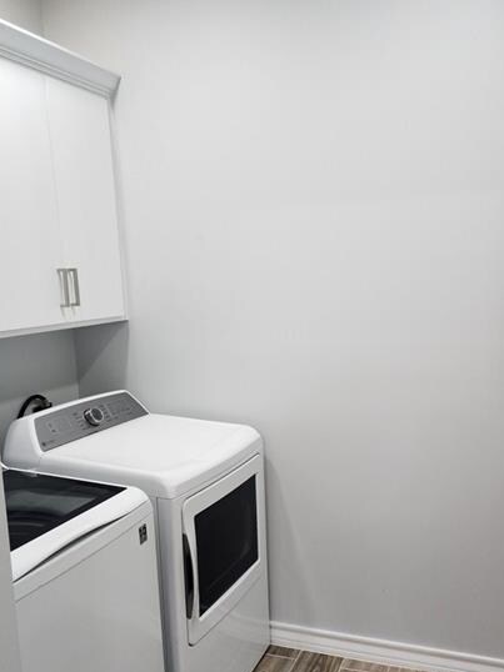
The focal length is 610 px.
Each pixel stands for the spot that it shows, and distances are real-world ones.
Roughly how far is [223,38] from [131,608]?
1935mm

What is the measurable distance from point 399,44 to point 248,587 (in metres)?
1.97

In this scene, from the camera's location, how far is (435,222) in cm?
206

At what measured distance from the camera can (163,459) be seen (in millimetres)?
1951

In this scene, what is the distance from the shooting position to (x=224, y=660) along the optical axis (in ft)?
6.70

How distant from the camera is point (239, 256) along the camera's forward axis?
235 centimetres

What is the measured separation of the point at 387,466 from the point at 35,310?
53.2 inches

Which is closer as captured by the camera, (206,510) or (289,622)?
(206,510)

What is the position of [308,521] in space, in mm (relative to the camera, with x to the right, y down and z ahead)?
(223, 735, 2354)

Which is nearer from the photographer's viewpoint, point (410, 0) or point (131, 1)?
point (410, 0)

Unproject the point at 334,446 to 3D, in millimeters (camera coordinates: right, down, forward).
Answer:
(315, 423, 2284)

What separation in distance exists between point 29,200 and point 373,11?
1.29 meters

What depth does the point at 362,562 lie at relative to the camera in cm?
228

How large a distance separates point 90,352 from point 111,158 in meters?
0.81

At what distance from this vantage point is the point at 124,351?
2.62 m

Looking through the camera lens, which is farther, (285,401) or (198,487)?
(285,401)

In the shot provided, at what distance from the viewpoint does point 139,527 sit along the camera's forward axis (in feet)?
5.37

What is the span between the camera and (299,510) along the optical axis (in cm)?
236

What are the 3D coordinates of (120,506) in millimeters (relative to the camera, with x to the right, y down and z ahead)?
(-344, 450, 1598)

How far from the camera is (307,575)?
2.38 m

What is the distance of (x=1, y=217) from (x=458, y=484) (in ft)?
5.79
